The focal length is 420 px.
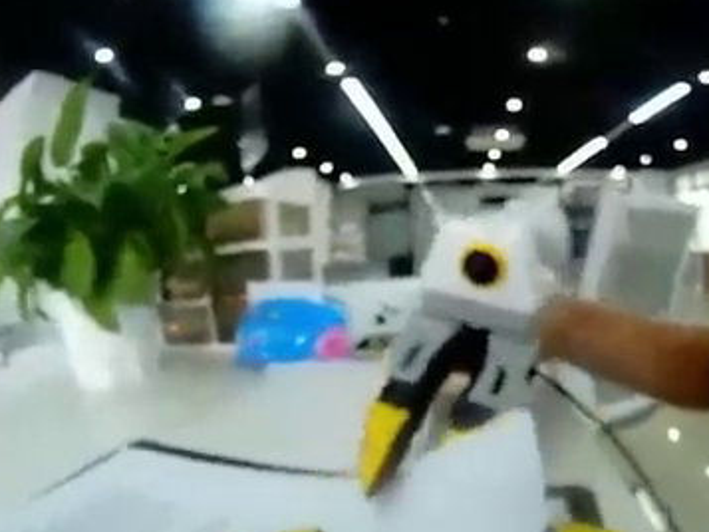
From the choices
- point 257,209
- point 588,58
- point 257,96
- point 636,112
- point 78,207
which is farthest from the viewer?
point 636,112

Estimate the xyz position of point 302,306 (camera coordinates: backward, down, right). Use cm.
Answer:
(-48.9, 4.6, -6.1)

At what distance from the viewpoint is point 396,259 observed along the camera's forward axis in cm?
533.8

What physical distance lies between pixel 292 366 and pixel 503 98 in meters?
4.448

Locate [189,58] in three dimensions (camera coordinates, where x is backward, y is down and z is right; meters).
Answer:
(-3.244, -1.870, -1.522)

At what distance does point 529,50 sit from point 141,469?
3.974m

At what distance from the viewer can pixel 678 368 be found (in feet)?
0.914

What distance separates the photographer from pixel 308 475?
0.228 metres

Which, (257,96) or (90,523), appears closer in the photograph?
(90,523)

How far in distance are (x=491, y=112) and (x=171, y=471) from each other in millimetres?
4893

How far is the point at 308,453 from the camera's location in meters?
0.257

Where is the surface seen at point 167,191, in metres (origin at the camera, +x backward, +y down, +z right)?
(-0.437, -0.088, -0.210)

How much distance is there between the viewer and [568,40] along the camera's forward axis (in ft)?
9.600

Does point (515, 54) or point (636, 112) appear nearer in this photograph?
point (515, 54)

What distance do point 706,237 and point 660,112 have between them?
166.5cm

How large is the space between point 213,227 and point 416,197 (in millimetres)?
4839

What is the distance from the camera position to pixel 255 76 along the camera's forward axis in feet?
12.191

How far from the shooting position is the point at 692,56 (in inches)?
98.87

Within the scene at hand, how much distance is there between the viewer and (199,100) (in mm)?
3901

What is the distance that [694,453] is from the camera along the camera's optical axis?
131.3 cm

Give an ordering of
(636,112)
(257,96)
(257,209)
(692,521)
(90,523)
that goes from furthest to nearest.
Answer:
(636,112) → (257,96) → (692,521) → (257,209) → (90,523)

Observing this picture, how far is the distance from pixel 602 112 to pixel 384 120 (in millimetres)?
2507

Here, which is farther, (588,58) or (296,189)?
(588,58)
